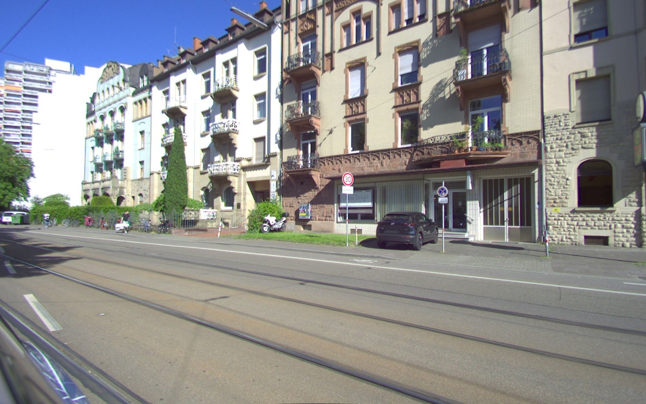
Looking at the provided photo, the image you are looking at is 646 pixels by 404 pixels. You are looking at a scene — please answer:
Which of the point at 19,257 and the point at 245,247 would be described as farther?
the point at 245,247

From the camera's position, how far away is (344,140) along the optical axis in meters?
21.8

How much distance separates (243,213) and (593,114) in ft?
73.8

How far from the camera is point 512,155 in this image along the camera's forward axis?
1595 cm

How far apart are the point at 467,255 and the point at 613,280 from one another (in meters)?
4.24

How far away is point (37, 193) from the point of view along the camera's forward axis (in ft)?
221

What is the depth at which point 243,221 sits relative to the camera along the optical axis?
2719 centimetres

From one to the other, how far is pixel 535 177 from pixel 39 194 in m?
84.3

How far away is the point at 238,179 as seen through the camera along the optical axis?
90.6 ft

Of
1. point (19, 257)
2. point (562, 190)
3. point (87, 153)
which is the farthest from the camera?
point (87, 153)

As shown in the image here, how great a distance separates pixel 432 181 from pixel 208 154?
2108 centimetres

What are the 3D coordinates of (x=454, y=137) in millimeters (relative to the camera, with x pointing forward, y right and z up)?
(16649, 6778, 3048)

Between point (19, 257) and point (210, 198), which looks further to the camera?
point (210, 198)

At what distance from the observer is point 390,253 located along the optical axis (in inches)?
517

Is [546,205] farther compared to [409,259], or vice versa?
[546,205]

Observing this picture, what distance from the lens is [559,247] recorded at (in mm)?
13375

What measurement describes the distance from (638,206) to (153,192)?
126ft

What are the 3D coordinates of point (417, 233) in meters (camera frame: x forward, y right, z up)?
(13.29, 3.93, -1.25)

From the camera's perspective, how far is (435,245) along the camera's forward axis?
584 inches

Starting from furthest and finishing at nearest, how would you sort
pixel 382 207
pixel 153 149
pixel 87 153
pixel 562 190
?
pixel 87 153
pixel 153 149
pixel 382 207
pixel 562 190

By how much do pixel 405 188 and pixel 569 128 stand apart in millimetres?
7886

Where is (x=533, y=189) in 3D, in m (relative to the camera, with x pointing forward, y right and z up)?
(15.67, 10.04, 0.52)

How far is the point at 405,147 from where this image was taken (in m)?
19.2
